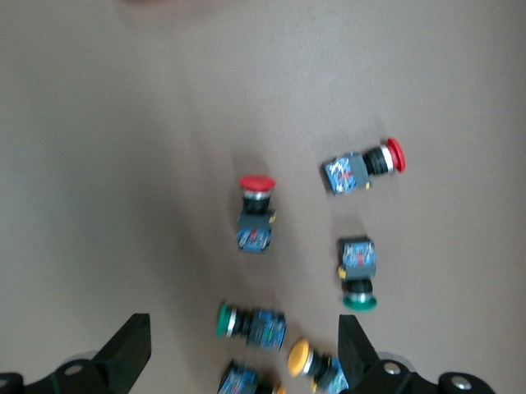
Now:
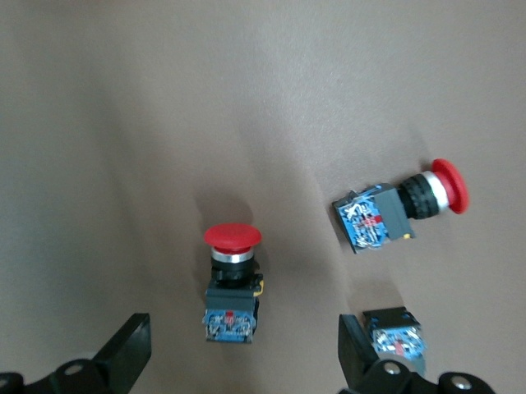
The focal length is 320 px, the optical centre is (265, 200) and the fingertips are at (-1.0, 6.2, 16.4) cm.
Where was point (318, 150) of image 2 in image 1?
[314, 129]
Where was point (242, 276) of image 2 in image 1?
[262, 208]
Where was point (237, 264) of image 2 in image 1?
[259, 200]
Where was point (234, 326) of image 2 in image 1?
[255, 241]
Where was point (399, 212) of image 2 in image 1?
[363, 170]
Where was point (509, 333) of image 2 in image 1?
[434, 255]
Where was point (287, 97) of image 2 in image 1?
[295, 93]
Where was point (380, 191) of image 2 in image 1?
[352, 157]
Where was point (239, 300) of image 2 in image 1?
[260, 224]
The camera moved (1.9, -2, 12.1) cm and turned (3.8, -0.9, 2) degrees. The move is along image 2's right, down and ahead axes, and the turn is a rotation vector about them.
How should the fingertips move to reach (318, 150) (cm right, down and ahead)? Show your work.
Match in image 1: (314, 129)
Lens distortion: small
Without the rotation = (314, 129) rotated by (-3.8, 0.9, -2) degrees = (316, 149)
Disparity in x = 316 - 318 = -2 px, too small to triangulate
Depth: about 22.3 cm
Right of the camera = (x - centre x) * depth / focal length = (318 - 265) * 22.3 / 320 = 3.7 cm
Down from the camera = (y - centre y) * depth / focal length = (150 - 200) * 22.3 / 320 = -3.5 cm
Offset = (right, down, depth) - fingertips = (3.7, -3.5, 22.3) - (-1.0, 6.2, 16.4) = (4.7, -9.7, 5.9) cm
Between the fingers? no
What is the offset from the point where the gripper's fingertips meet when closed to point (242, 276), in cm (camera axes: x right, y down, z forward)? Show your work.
Match in image 1: (262, 208)
Lens distortion: small
Without the rotation = (262, 208) rotated by (-3.8, 0.9, -2) degrees = (268, 229)
Disparity in y = 229 - 276 = -47 px
Pixels from centre = 229 - 200 = 29 px
Depth = (focal length * move down - pixels from centre * move ahead) / disparity = (320 * (-2) - 29 * 12.1) / (-47) = (-640 - 350.9) / (-47) = -990.9 / (-47) = 21.1 cm
Right of the camera = (x - centre x) * depth / focal length = (242 - 265) * 21.1 / 320 = -1.5 cm
Down from the camera = (y - centre y) * depth / focal length = (276 - 200) * 21.1 / 320 = 5.0 cm
Offset = (right, down, depth) - fingertips = (-1.5, 5.0, 21.1) - (-1.0, 6.2, 16.4) = (-0.5, -1.2, 4.7) cm
Between the fingers? no
